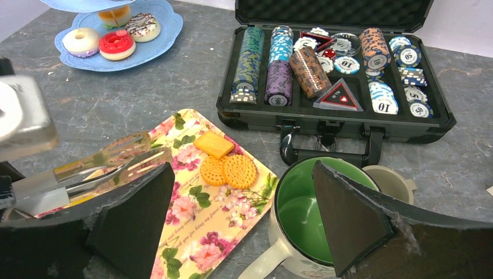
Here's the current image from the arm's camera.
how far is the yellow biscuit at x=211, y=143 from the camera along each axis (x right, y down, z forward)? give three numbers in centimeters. [-5.0, 0.5, 36.9]
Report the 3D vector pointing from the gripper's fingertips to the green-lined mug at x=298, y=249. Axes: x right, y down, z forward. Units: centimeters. [4.5, 7.3, 5.5]
